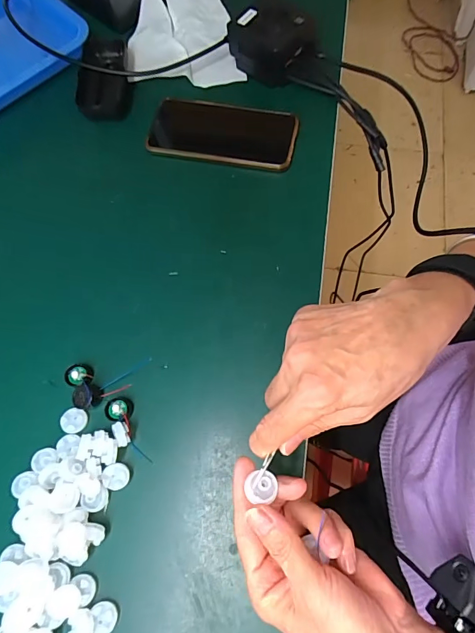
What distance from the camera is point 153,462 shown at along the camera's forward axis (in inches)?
13.19

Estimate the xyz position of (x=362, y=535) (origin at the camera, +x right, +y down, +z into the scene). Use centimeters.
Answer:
(16.3, 28.2, 47.8)

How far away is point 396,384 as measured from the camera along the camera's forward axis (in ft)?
0.71

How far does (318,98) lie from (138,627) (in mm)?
546

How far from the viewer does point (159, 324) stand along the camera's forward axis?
37.6cm

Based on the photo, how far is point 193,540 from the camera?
31.1 centimetres

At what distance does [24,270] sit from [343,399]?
363 mm

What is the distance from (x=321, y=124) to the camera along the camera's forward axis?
435 millimetres

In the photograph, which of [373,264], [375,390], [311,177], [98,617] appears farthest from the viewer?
[373,264]

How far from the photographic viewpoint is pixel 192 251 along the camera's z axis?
0.40 meters

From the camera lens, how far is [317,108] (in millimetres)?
444

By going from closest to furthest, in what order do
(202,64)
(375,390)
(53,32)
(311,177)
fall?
(375,390) → (311,177) → (202,64) → (53,32)

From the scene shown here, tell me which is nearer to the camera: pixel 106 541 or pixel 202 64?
pixel 106 541

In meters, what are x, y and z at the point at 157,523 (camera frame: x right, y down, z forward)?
(-0.063, 0.169, 0.320)

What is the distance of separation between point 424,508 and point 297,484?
0.18 m

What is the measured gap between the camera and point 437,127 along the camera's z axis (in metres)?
1.45

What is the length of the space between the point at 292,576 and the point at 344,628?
36 mm

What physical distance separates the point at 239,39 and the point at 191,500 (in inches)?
19.61

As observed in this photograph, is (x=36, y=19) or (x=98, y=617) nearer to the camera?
(x=98, y=617)

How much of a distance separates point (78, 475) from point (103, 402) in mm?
61

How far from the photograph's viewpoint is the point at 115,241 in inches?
16.55

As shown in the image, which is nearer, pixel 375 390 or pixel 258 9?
pixel 375 390

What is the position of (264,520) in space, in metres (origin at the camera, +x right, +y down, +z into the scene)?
(0.017, 0.122, 0.227)
